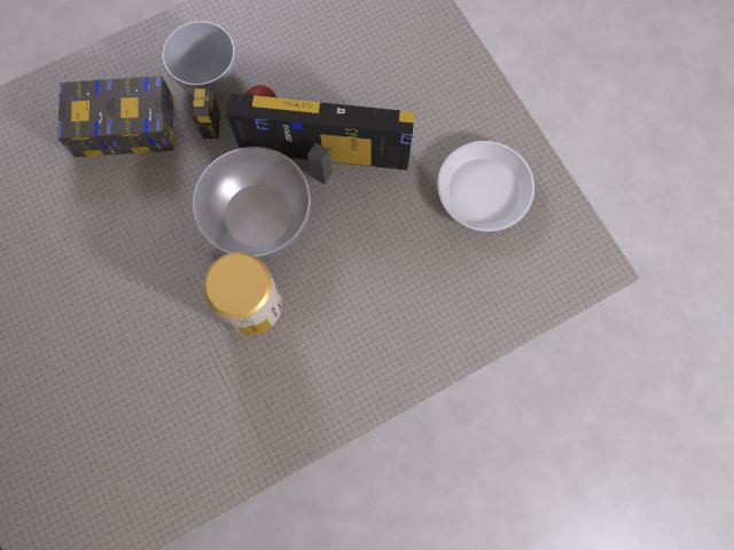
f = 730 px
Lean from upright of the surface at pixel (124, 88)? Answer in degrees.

approx. 90°

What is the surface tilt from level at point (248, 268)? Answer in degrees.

approx. 0°

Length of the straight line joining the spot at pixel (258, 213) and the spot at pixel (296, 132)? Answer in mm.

approx. 118 millimetres

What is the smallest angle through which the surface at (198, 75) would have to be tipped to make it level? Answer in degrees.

approx. 0°

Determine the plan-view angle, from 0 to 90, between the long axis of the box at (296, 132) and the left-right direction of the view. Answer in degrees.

approx. 6°

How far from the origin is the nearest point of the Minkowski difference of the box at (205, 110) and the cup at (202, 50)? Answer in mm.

approx. 5 millimetres

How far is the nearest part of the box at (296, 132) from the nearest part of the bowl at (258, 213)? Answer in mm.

approx. 13 millimetres

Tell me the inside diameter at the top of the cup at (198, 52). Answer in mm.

approx. 86 millimetres

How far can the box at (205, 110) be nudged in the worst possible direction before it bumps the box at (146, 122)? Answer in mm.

approx. 39 millimetres

